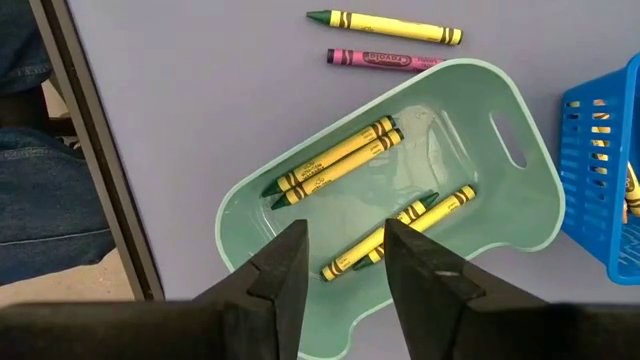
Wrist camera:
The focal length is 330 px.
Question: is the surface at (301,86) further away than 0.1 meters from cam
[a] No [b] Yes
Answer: [b]

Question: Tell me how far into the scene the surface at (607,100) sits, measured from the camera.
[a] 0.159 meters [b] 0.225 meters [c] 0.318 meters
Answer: [a]

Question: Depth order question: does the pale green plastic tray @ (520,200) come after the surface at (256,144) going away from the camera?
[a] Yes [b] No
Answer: [b]

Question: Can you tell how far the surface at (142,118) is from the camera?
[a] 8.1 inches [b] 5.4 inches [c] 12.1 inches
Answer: [a]

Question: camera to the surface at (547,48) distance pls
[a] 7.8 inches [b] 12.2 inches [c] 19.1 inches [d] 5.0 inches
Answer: [a]

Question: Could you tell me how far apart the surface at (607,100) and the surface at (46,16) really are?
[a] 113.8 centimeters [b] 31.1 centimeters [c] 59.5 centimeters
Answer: [b]

